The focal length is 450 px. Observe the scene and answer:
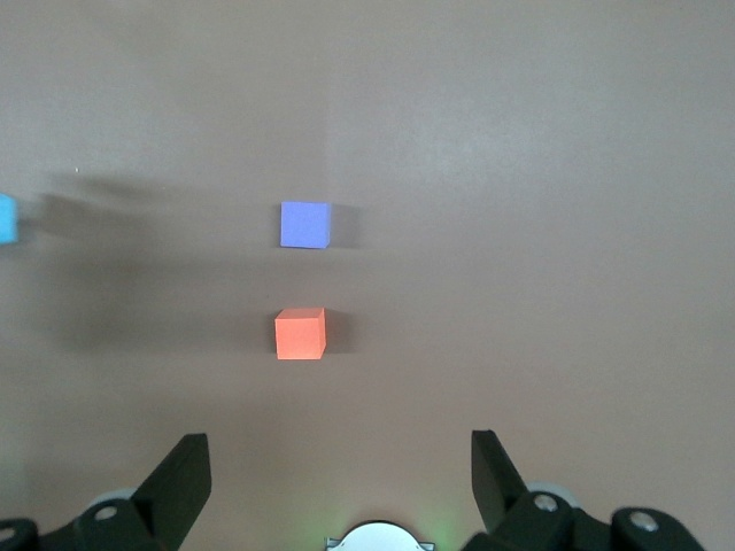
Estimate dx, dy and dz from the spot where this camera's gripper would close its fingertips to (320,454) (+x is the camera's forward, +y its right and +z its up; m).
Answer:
(0.562, -0.070, -0.230)

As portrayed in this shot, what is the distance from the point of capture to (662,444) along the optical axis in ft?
2.293

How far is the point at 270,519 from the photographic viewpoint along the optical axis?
0.755 metres

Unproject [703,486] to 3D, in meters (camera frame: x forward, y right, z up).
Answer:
(0.711, 0.537, -0.337)

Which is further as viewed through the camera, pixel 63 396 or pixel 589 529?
pixel 63 396

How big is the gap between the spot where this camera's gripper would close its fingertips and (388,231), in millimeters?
505

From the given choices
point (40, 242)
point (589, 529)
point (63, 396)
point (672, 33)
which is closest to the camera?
point (589, 529)

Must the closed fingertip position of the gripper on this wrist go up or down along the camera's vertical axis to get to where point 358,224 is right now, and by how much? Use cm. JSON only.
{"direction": "up", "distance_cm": 13.7}

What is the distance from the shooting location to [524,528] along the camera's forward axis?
0.095 meters

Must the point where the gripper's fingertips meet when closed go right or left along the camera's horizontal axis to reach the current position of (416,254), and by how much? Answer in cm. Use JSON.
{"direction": "right", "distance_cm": 7.8}

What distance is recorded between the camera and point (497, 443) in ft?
0.449

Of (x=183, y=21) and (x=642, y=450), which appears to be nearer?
(x=183, y=21)

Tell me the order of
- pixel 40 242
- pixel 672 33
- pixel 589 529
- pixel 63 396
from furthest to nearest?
pixel 63 396 > pixel 40 242 > pixel 672 33 > pixel 589 529

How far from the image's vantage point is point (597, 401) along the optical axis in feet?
2.260

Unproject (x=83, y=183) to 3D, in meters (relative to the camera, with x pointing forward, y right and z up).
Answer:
(0.653, -0.426, 0.140)

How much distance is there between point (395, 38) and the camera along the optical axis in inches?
23.56

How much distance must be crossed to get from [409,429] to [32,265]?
25.25 inches

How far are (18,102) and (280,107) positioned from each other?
37.9cm

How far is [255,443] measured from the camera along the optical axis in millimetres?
727

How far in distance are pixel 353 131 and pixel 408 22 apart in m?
0.160

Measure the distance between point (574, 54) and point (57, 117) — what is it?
731 mm

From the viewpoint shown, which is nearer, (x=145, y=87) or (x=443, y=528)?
(x=145, y=87)

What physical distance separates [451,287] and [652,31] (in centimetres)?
43.3

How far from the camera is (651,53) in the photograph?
0.590 m

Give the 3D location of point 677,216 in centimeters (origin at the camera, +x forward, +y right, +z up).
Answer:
(63.0, 43.9, 8.7)

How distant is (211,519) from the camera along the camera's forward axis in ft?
2.490

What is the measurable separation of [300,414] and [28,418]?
0.458 meters
